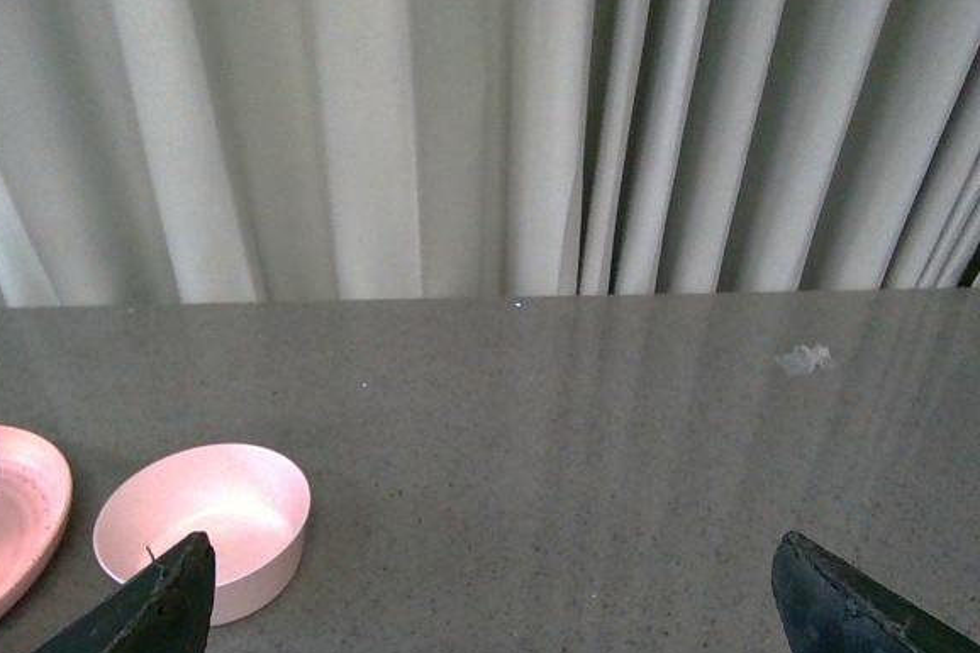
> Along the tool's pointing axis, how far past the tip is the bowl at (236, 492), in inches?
10.7
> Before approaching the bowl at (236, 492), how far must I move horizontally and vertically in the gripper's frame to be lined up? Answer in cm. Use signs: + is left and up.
14.0, -20.2
